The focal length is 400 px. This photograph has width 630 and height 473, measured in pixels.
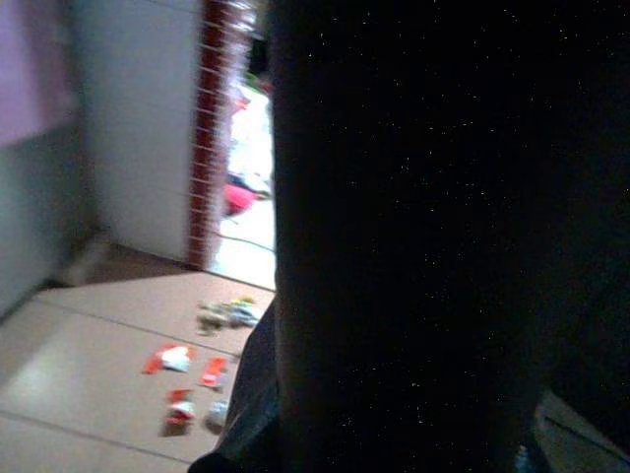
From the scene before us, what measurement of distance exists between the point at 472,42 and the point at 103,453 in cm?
98.7

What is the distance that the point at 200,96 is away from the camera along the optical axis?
0.970 meters

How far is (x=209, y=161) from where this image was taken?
1058 millimetres

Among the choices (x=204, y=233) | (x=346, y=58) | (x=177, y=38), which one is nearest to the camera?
(x=346, y=58)

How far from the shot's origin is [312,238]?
0.208 ft

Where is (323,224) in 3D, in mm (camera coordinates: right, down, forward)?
(1, -1, 61)

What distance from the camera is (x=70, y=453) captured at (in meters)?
0.788

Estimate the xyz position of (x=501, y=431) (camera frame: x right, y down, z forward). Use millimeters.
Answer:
(32, 35, 70)

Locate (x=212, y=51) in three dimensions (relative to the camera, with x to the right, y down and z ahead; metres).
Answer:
(-0.237, -0.401, 0.913)

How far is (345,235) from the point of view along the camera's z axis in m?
0.060

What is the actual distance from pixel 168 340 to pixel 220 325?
5.39 inches

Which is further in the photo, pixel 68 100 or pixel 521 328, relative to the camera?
pixel 68 100

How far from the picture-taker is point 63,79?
0.884m

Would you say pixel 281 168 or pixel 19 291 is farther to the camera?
pixel 19 291

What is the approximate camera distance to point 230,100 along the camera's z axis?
105.1 centimetres

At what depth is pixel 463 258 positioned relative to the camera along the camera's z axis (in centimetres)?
5.7

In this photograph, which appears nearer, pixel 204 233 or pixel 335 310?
pixel 335 310

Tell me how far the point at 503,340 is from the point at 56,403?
104.0cm

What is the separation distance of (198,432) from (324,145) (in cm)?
95.3

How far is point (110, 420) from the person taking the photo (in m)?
0.846

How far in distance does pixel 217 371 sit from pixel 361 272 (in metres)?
1.013

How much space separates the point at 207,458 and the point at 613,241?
7.4 centimetres

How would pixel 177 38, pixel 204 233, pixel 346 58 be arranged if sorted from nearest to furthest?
1. pixel 346 58
2. pixel 177 38
3. pixel 204 233
